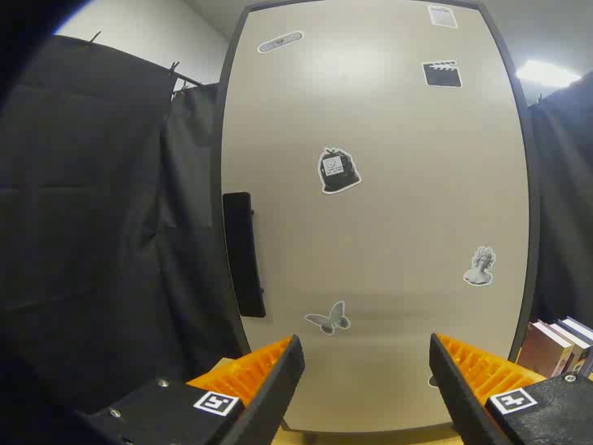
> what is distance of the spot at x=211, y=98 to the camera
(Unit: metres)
1.006 m
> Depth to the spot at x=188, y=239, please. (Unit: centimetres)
97.8 cm
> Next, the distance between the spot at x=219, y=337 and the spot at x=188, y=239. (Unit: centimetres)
45.0 cm
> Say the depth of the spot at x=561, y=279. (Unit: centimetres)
51.9 cm
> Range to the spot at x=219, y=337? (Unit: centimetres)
93.2 cm
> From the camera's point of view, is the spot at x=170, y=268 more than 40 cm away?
Yes
